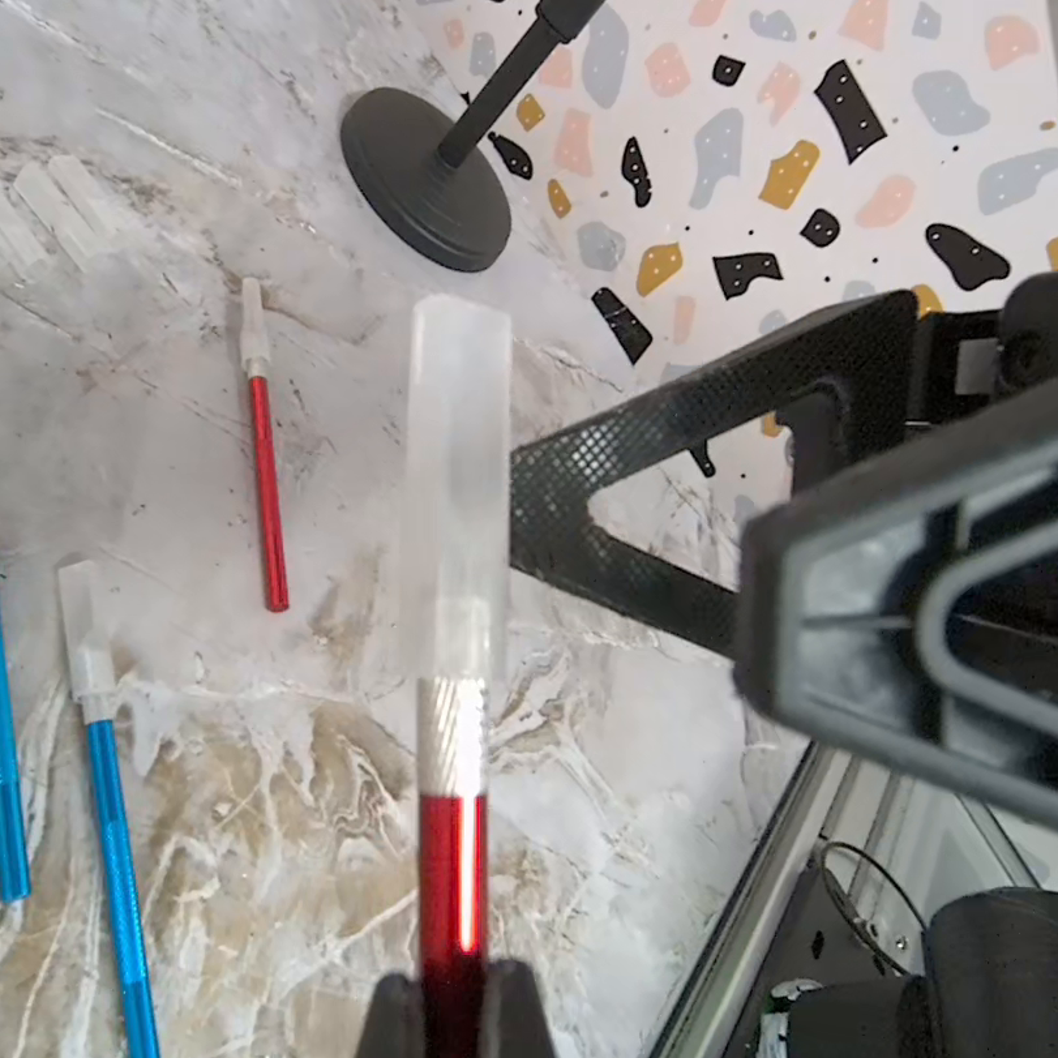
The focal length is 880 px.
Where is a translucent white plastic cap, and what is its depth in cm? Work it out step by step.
Location: (454, 542)
Edge pixels: (451, 678), (460, 300)
Size in pixels = √((460 - 451)² + (678 - 300)²) = 378 px
True size ≈ 4.0 cm
Distance = focal length × true size / size in pixels = 880 × 4.0 / 378 = 9.3 cm
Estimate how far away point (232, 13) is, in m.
0.476
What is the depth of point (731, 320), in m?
0.626
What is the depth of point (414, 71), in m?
0.576
